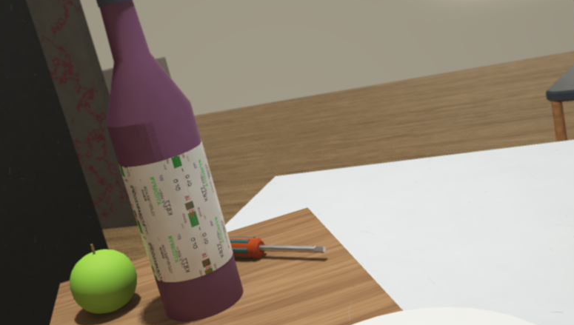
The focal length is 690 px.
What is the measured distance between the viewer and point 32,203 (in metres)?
1.030

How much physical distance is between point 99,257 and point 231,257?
0.134m

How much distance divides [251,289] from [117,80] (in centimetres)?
23.1

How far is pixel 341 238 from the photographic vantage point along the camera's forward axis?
0.721 m

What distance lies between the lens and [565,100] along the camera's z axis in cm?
183.9

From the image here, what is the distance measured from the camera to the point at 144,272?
30.02 inches

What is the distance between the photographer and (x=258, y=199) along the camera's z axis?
3.013 ft

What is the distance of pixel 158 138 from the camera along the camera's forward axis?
0.575m

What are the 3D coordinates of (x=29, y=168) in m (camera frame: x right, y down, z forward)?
(-0.387, 0.009, 1.034)

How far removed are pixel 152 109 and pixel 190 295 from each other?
0.168m

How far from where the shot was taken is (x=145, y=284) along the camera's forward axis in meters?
0.727

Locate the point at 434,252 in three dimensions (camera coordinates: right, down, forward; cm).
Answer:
(13.6, 8.3, 63.8)

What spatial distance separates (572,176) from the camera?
734 millimetres

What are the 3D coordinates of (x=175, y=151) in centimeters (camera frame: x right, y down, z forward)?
(-9.5, -0.9, 58.3)

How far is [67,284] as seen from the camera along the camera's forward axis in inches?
30.80

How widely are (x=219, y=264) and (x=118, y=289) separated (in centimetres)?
11.2

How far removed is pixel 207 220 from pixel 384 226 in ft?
0.690

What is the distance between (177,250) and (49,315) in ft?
1.741
